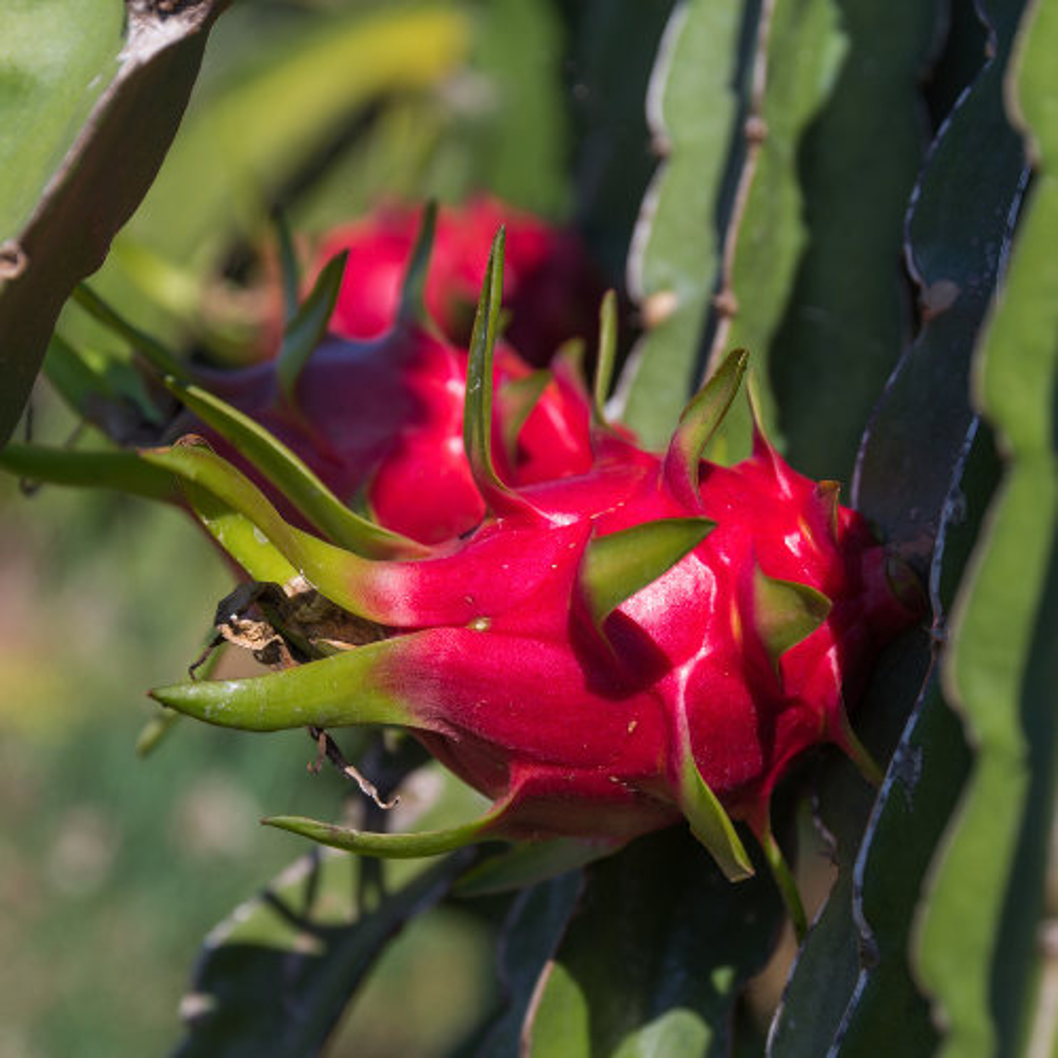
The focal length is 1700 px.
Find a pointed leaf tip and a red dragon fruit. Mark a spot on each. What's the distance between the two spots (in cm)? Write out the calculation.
Pointed leaf tip: pixel (485, 390), depth ≈ 33.4 cm
Red dragon fruit: pixel (587, 629), depth ≈ 32.3 cm
Difference in the image plane ≈ 5.0 cm
Depth difference = 33.4 − 32.3 = 1.1 cm
Straight-line distance = √(difference in the image plane² + depth difference²) = √(5.0² + 1.1²) = 5.1 cm
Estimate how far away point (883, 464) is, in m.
0.382
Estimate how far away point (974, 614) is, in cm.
26.9
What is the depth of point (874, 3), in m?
0.440
